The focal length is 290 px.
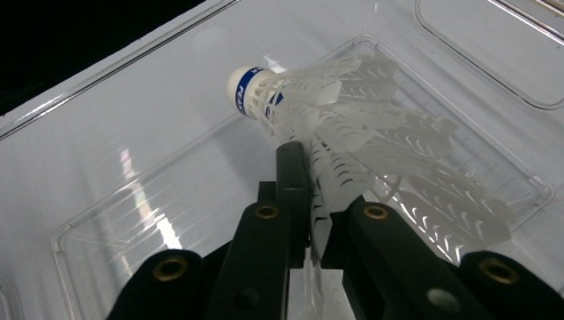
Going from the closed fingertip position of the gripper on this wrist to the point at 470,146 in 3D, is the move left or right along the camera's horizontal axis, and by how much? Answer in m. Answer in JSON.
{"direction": "right", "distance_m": 0.103}

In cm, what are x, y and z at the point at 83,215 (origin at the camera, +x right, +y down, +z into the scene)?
(-12.8, 3.6, 18.5)

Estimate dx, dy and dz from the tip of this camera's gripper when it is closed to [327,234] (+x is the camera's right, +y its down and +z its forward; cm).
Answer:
(0.4, 1.3, -3.4)

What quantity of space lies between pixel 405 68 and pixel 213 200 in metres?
0.155

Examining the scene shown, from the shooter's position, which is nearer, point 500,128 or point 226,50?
point 500,128

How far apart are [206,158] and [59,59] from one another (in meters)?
0.177

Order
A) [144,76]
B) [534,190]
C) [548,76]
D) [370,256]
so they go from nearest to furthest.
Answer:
1. [370,256]
2. [534,190]
3. [548,76]
4. [144,76]

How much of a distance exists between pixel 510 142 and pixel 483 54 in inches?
2.64

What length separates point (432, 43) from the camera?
20.4 centimetres

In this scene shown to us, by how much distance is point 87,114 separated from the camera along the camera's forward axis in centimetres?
22.0

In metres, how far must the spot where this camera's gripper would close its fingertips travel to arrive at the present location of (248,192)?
0.071

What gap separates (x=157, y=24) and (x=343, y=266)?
260 millimetres

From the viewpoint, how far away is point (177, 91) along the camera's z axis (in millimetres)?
218

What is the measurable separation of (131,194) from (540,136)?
9.92 inches

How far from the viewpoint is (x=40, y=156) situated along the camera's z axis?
0.687 ft

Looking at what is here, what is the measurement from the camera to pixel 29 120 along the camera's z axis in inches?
8.84

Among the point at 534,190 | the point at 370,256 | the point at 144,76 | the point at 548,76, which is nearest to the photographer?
the point at 370,256

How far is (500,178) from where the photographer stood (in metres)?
0.160

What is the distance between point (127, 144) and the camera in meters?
0.205

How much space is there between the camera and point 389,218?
0.235 feet

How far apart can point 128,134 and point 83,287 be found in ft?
0.333

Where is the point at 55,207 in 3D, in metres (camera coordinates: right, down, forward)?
(-0.150, 0.032, 0.191)

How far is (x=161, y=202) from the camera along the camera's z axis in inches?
7.13

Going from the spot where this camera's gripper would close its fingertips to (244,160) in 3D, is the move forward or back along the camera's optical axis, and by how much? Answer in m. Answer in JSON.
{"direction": "forward", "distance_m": 0.073}

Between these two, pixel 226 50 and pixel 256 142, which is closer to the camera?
pixel 256 142

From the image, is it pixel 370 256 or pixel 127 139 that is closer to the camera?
pixel 370 256

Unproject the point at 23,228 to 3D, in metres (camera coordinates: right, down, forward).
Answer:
(-0.169, 0.045, 0.188)
